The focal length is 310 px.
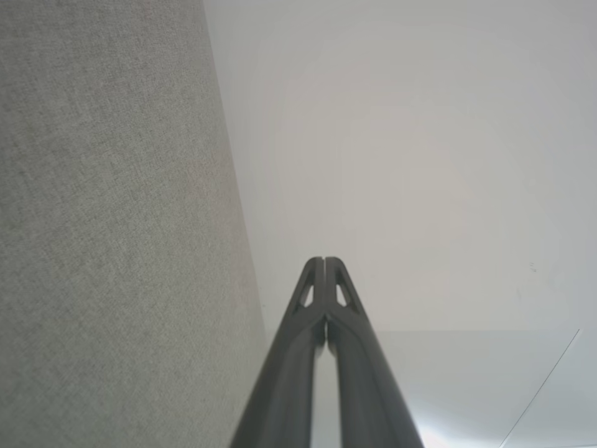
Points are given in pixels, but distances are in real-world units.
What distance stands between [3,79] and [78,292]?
0.102 metres

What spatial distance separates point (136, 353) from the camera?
0.202m

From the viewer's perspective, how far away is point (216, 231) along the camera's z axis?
1.046 ft

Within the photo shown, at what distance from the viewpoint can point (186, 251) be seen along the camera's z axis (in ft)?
0.844

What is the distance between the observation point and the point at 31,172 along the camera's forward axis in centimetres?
13.9

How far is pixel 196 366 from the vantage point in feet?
0.891

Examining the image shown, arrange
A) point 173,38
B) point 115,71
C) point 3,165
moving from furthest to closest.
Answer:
point 173,38 → point 115,71 → point 3,165

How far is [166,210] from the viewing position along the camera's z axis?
233 mm

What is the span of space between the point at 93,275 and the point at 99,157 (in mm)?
65

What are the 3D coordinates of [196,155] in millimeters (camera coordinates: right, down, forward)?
(-94, -64, 286)

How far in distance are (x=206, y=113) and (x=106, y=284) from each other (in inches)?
7.89

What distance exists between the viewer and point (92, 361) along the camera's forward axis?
172mm

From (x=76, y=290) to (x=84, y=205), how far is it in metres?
0.044

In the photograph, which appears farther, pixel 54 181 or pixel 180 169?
pixel 180 169

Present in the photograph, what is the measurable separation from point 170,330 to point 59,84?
170 mm

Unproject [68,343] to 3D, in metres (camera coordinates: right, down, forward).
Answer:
(-0.115, 0.060, 0.159)

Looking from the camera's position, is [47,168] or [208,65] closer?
[47,168]

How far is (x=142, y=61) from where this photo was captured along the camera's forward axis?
0.692 feet

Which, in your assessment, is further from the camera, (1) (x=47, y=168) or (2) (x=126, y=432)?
(2) (x=126, y=432)

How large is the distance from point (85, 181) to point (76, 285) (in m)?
0.054

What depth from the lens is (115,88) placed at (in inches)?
7.31

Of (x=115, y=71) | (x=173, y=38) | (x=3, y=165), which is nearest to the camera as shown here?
(x=3, y=165)

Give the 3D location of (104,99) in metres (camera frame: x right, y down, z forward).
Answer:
(-0.111, -0.072, 0.177)
